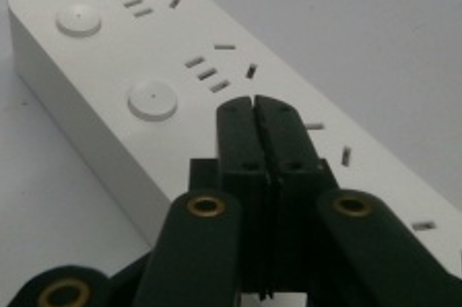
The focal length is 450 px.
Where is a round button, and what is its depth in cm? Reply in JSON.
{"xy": [149, 97], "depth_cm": 13.2}
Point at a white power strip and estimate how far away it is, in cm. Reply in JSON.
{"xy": [135, 54], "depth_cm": 14.5}
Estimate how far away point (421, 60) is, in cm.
22.2
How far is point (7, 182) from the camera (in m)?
0.142
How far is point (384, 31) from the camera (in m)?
0.232
